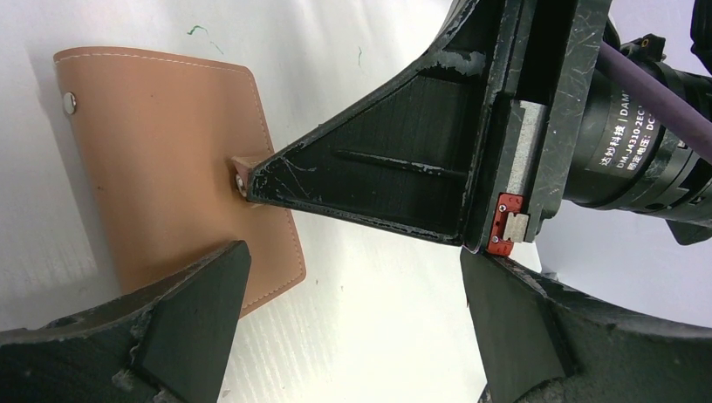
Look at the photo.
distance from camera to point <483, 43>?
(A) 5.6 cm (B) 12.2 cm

(B)

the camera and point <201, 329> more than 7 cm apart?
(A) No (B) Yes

(B)

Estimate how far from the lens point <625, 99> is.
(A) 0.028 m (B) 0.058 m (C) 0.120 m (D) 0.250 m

(C)

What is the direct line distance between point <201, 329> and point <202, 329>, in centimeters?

0.1 cm

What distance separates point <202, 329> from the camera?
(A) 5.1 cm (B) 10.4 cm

(B)

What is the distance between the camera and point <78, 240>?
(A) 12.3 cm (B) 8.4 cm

(A)

